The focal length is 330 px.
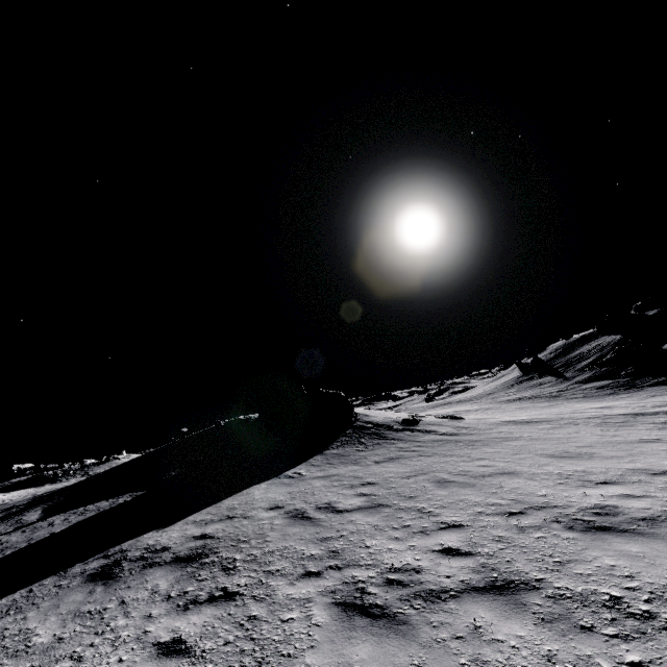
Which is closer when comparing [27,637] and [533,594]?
[533,594]

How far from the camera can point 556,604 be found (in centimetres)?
380

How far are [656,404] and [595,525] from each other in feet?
82.9

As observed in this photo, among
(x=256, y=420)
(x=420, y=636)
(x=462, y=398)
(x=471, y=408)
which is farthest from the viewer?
(x=462, y=398)

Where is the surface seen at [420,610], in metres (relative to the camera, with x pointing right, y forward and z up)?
(1.06, 4.05, -3.36)

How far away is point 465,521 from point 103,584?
7086mm

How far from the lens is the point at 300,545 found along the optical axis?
6.53m

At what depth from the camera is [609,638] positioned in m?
3.23

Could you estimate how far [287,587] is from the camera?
16.5 feet

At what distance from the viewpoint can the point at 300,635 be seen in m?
3.91

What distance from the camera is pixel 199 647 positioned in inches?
159

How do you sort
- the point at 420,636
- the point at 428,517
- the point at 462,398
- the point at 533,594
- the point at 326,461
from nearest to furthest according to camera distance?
the point at 420,636 < the point at 533,594 < the point at 428,517 < the point at 326,461 < the point at 462,398

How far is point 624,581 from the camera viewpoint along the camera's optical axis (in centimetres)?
405

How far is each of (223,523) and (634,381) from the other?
41233 millimetres

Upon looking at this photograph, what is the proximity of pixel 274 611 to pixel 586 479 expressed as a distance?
7.67 meters

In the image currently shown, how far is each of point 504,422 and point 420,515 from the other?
17.1 m

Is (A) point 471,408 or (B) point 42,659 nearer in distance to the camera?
(B) point 42,659

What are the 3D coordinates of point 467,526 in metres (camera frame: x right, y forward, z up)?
(2.52, 6.27, -3.63)

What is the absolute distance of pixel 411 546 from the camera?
5.80 meters

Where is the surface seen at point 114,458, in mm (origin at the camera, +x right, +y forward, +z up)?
(-34371, 52250, -19512)

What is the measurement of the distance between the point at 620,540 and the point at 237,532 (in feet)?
24.1

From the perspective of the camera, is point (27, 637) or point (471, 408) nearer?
point (27, 637)

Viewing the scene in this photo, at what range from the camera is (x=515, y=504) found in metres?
6.98
